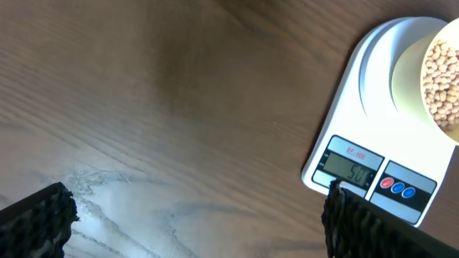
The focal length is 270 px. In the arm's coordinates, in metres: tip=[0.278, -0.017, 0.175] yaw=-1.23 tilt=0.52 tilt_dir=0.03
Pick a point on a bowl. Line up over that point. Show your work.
Bowl: at (409, 70)
Where the gripper would land: (168, 148)
Offset right in the image ≈ 0.211 m
Offset up in the image ≈ 0.075 m
Image right, in the arm's axes = (cos(yaw), sin(yaw)) = (cos(-1.23), sin(-1.23)) = (0.334, -0.942)
Image up, in the arm's axes = (-sin(yaw), cos(yaw)) = (0.942, 0.334)
Move = offset right × image right + offset up × image up = 0.211 × (0.334, -0.942) + 0.075 × (0.942, 0.334) = (0.141, -0.174) m
New position = tip + move = (0.278, -0.017) + (0.141, -0.174) = (0.419, -0.191) m
Length of the move = √(0.141² + (-0.174)²) = 0.224 m
Lined up before the move (within 0.02 m)? 0.224 ≥ 0.02, so no
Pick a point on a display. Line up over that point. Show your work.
Display: at (339, 166)
Where the gripper would land: (168, 148)
Offset right in the image ≈ 0.175 m
Offset up in the image ≈ -0.018 m
Image right, in the arm's axes = (cos(yaw), sin(yaw)) = (cos(-1.23), sin(-1.23)) = (0.334, -0.942)
Image up, in the arm's axes = (-sin(yaw), cos(yaw)) = (0.942, 0.334)
Move = offset right × image right + offset up × image up = 0.175 × (0.334, -0.942) + (-0.018) × (0.942, 0.334) = (0.041, -0.171) m
New position = tip + move = (0.278, -0.017) + (0.041, -0.171) = (0.319, -0.188) m
Length of the move = √(0.041² + (-0.171)²) = 0.176 m
Lined up before the move (within 0.02 m)? 0.176 ≥ 0.02, so no
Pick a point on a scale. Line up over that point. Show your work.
Scale: at (379, 150)
Where the gripper would land: (168, 148)
Offset right in the image ≈ 0.219 m
Offset up in the image ≈ -0.001 m
Image right, in the arm's axes = (cos(yaw), sin(yaw)) = (cos(-1.23), sin(-1.23)) = (0.334, -0.942)
Image up, in the arm's axes = (-sin(yaw), cos(yaw)) = (0.942, 0.334)
Move = offset right × image right + offset up × image up = 0.219 × (0.334, -0.942) + (-0.001) × (0.942, 0.334) = (0.072, -0.207) m
New position = tip + move = (0.278, -0.017) + (0.072, -0.207) = (0.350, -0.224) m
Length of the move = √(0.072² + (-0.207)²) = 0.219 m
Lined up before the move (within 0.02 m)? 0.219 ≥ 0.02, so no
